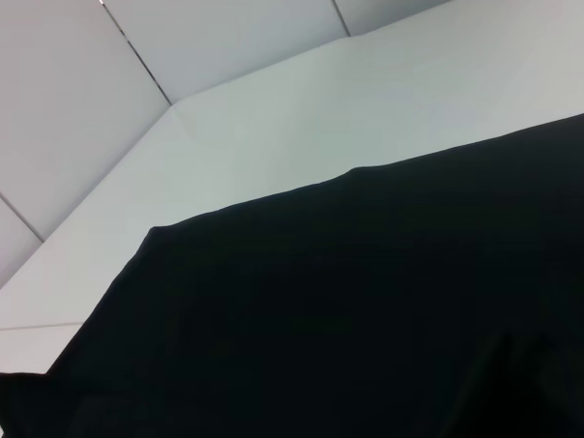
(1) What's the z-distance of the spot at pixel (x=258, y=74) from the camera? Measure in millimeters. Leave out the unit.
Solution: 1069
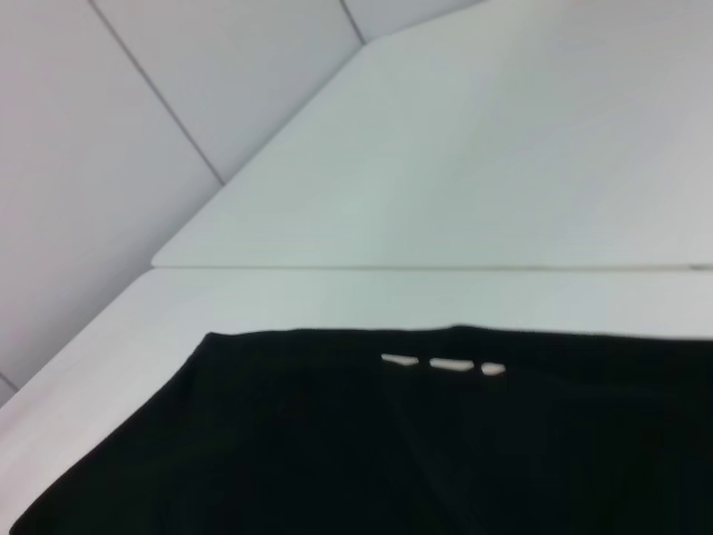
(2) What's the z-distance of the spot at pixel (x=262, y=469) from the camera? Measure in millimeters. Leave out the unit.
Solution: 455
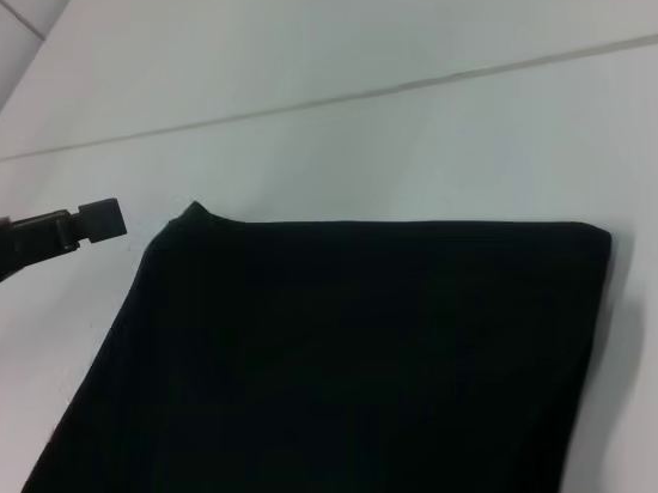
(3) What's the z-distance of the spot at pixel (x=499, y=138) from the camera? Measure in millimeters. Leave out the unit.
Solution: 357
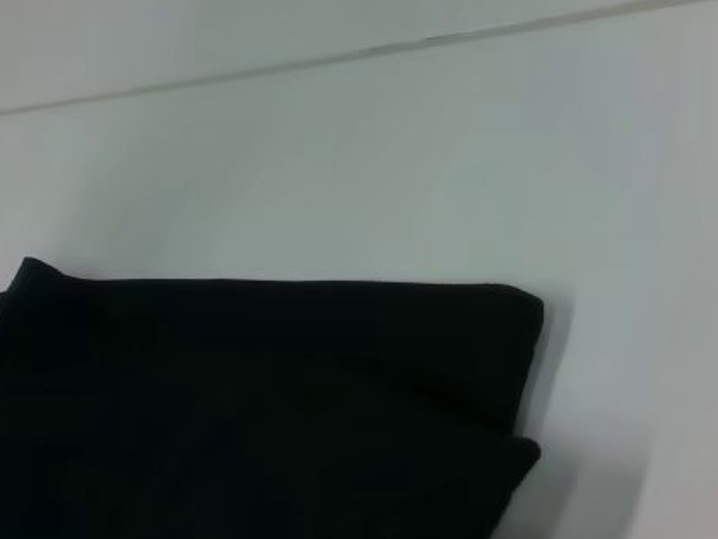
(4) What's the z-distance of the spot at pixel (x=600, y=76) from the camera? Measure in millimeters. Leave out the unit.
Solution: 364
